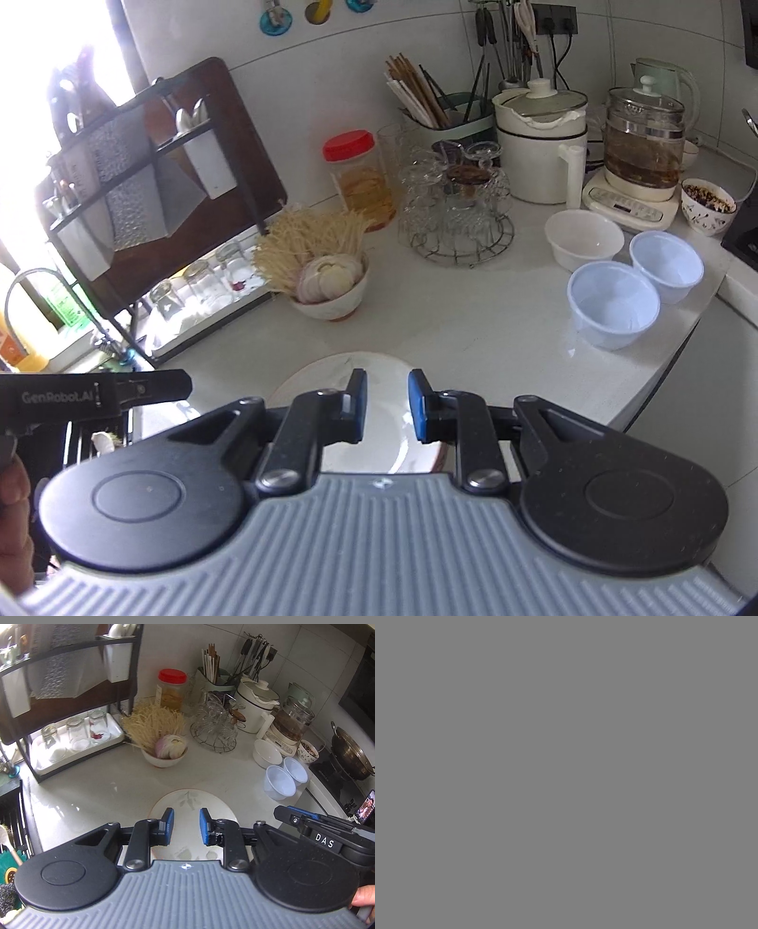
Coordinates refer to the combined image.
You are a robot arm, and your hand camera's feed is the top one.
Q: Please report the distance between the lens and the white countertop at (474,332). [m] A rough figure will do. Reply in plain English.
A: The distance from the camera to the white countertop at (474,332) is 0.42 m.
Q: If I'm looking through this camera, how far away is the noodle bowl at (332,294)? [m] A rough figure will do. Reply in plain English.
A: The camera sees the noodle bowl at (332,294) at a depth of 0.42 m.
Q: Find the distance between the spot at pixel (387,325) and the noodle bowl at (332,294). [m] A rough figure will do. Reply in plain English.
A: The distance from the spot at pixel (387,325) to the noodle bowl at (332,294) is 0.09 m.
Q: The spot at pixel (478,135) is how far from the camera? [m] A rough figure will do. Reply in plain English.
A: The camera sees the spot at pixel (478,135) at a depth of 0.62 m.
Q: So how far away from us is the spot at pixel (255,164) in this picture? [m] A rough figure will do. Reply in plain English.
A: From the viewpoint of this photo, the spot at pixel (255,164) is 0.52 m away.
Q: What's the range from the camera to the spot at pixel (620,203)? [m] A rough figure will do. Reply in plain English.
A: From where the picture was taken, the spot at pixel (620,203) is about 0.48 m away.
